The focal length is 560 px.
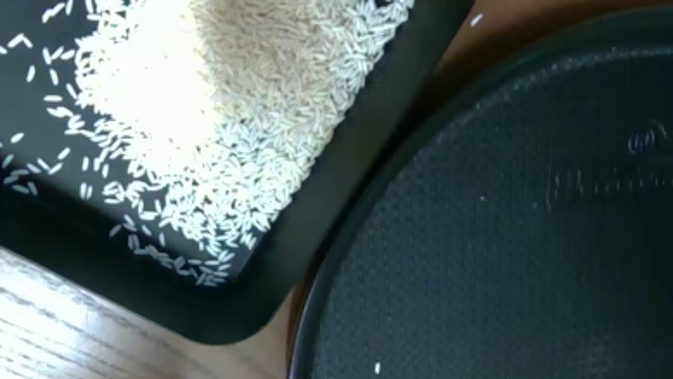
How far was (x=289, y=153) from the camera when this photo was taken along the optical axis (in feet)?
0.82

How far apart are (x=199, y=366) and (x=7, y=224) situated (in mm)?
110

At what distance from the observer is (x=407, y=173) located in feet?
0.87

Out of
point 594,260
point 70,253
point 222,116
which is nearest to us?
point 70,253

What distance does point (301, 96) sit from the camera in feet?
0.81

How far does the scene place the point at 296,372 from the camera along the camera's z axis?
26.3 centimetres

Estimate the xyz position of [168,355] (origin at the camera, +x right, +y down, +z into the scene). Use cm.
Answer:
(-8.0, 7.9, 25.8)

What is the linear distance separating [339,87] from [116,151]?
9.9 cm

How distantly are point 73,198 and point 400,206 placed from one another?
14.6 centimetres

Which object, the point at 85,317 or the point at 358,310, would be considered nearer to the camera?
the point at 85,317

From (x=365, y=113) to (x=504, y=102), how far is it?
6.8 cm

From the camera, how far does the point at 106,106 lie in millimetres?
226

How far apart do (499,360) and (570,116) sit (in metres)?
0.13

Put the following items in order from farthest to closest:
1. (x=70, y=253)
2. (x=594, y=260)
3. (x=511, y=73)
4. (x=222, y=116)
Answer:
(x=594, y=260), (x=511, y=73), (x=222, y=116), (x=70, y=253)

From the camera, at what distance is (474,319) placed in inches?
11.50

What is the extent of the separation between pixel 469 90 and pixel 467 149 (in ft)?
0.09

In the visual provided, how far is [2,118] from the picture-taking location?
0.712ft

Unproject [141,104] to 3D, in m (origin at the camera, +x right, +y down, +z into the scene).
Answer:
(-0.081, -0.035, 0.230)

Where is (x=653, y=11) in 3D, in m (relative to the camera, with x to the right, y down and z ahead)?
(0.141, -0.079, 0.274)

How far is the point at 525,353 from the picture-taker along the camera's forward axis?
30.4 centimetres

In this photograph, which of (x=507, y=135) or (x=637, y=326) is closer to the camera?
(x=507, y=135)

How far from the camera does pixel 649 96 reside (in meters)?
0.29

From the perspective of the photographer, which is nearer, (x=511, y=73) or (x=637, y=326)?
(x=511, y=73)
